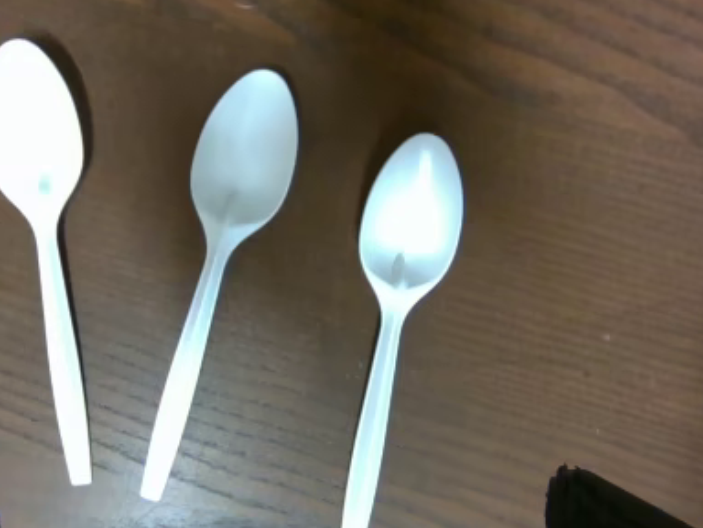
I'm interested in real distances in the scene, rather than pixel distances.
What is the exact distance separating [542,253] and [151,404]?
0.544 feet

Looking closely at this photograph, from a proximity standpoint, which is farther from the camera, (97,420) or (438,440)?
(438,440)

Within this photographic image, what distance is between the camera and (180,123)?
0.227 meters

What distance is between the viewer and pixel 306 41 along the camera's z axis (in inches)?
9.32

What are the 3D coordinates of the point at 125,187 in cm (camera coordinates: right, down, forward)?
(-8.8, -3.0, 22.3)

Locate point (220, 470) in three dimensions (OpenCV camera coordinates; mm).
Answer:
(-51, 81, 225)

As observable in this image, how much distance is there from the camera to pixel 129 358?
0.221 metres

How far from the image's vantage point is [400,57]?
0.243 meters

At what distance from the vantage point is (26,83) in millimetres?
208

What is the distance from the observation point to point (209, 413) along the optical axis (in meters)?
0.225

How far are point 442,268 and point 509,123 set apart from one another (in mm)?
65

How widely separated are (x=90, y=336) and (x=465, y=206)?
156mm

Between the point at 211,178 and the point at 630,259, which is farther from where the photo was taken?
the point at 630,259

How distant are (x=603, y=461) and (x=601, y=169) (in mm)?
116

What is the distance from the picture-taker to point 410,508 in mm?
237

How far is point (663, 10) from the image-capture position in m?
0.261

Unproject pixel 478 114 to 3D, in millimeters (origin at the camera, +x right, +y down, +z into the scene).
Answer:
(49, -59, 247)

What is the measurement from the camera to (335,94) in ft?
0.780

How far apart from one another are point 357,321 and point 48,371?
0.123 meters

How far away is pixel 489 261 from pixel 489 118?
0.185 ft
